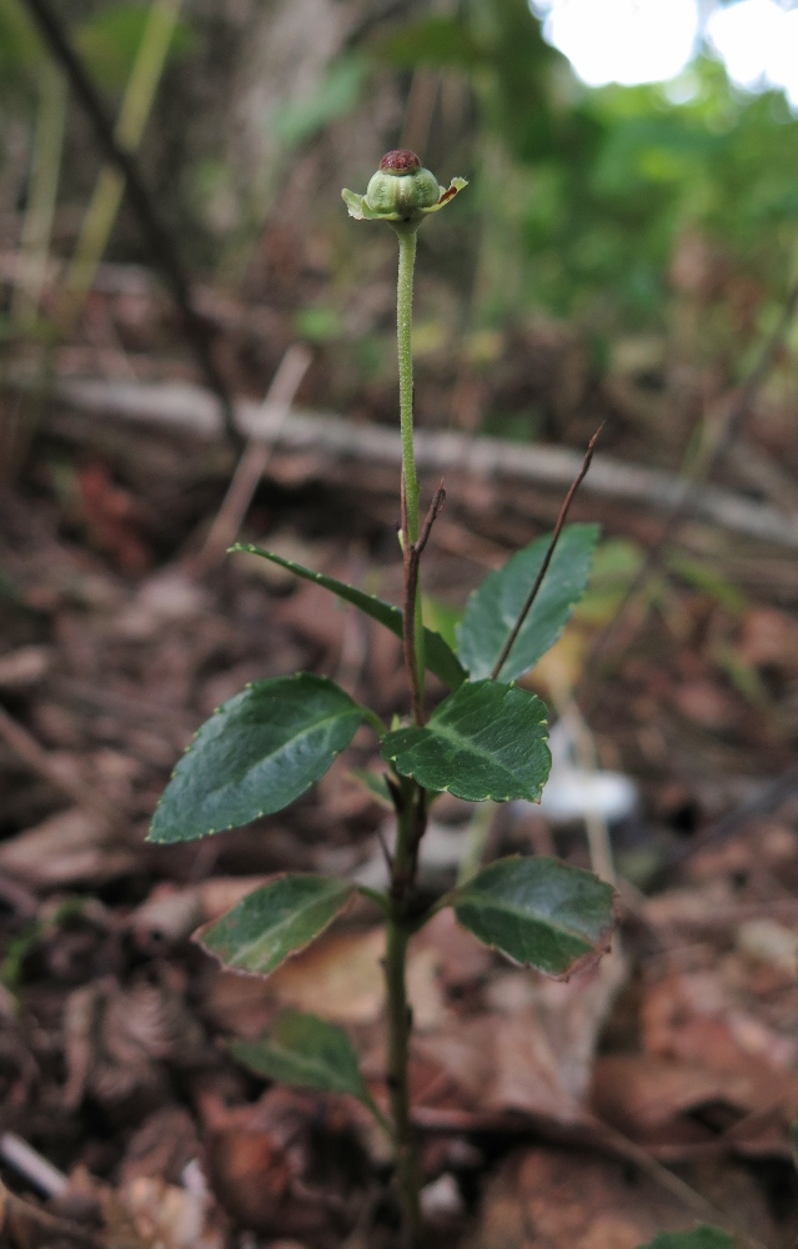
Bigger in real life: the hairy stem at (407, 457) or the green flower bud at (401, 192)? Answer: The hairy stem
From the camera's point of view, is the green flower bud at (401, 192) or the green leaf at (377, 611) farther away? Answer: The green leaf
